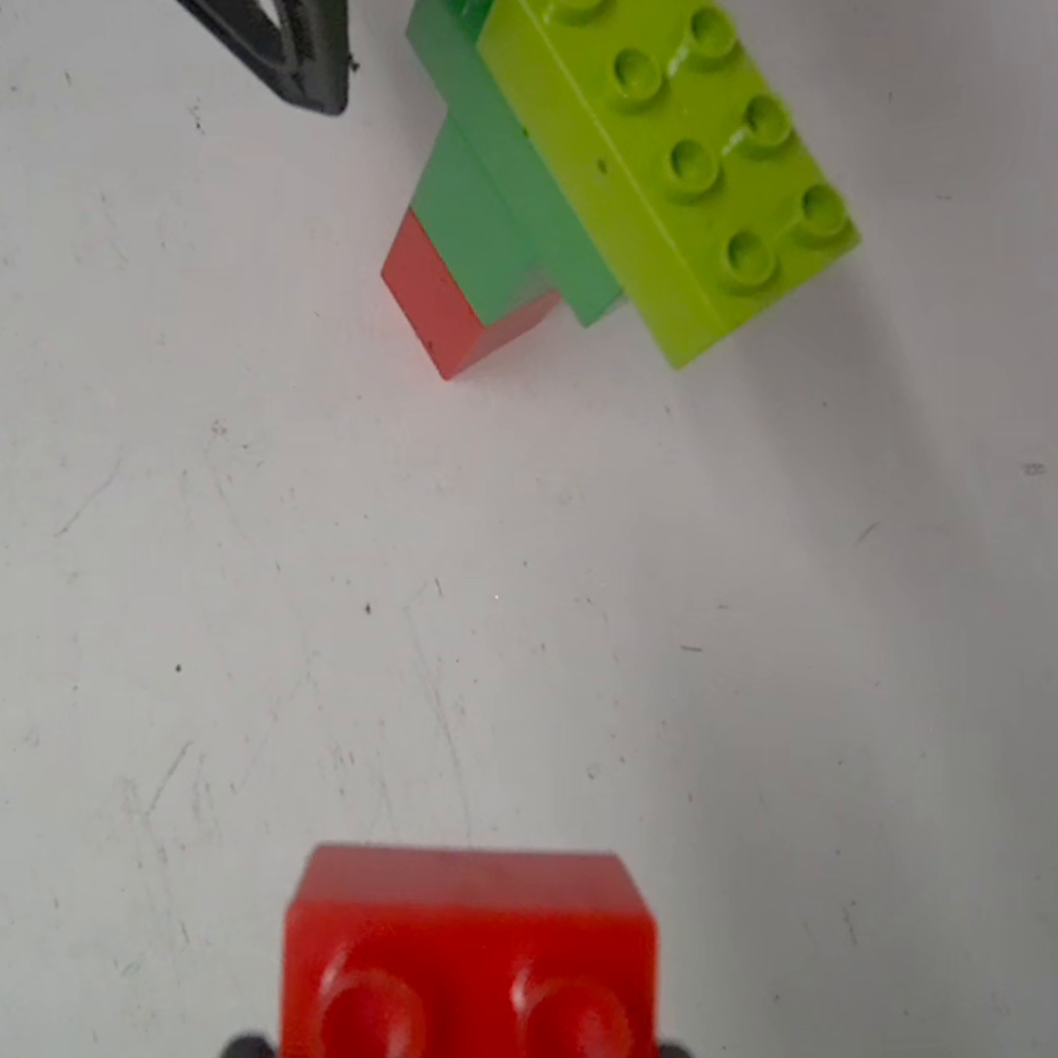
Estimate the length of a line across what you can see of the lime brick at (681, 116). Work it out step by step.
True size ≈ 3.6 cm
Edges: (564, 189), (758, 69)
Apparent size = √((758 - 564)² + (189 - 69)²) = 228 px
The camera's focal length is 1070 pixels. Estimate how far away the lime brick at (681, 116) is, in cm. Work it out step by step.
Distance from the camera = focal length × true size / apparent size = 1070 × 3.6 / 228 = 16.9 cm
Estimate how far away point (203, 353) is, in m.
0.263
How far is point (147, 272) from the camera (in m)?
0.263
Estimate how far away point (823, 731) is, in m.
0.285
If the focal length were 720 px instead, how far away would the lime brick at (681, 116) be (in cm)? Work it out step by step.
Distance from the camera = focal length × true size / apparent size = 720 × 3.6 / 228 = 11.4 cm
